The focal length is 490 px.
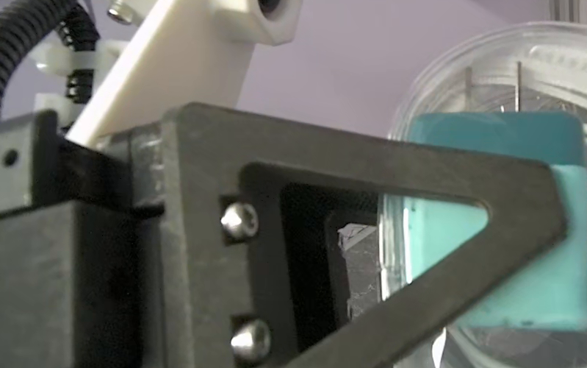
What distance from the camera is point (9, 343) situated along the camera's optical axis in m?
0.094

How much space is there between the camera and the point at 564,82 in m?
0.116

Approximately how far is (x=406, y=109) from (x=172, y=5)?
6.2 cm

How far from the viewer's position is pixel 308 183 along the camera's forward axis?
109mm

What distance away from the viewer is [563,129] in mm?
104

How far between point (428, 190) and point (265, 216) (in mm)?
35

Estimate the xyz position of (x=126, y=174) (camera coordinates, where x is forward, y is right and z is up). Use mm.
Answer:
(112, -32, 2)

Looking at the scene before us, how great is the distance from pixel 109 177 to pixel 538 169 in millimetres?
92

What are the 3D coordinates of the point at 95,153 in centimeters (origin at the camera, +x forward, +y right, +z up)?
(11.4, -3.8, 0.6)

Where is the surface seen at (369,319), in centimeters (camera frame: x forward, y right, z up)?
(9.5, 1.5, -2.4)

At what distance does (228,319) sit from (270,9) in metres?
0.087

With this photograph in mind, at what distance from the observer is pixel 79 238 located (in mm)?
99

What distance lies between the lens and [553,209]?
98mm

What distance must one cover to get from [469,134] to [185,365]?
7.3cm

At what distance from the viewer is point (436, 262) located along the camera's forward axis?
105mm

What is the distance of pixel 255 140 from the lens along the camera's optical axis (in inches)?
4.19

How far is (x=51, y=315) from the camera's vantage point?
94 millimetres
